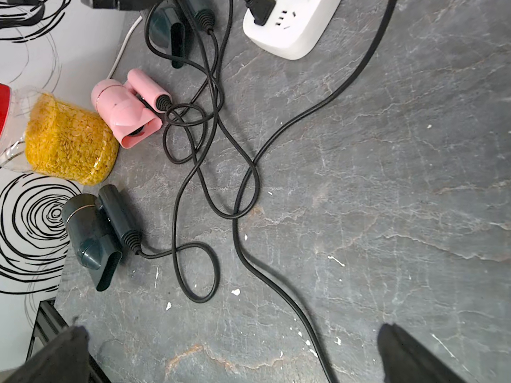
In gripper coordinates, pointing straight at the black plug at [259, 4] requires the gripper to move up.
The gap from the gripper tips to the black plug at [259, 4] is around 31.2 centimeters.
